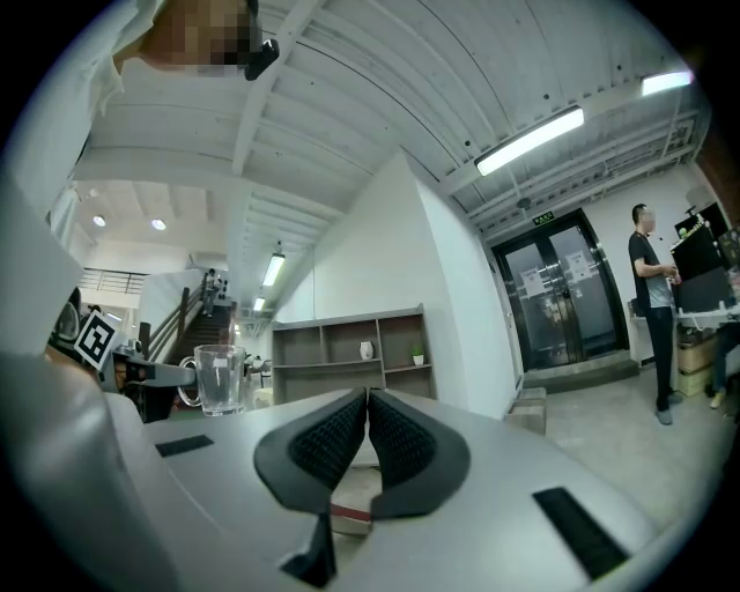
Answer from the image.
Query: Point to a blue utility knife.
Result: Not in this picture.
Query: From where this photo was taken, how far away is point x=237, y=213? Round it.
Result: 5 ft.
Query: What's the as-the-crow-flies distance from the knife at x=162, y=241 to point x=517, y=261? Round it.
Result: Can't see any knife.
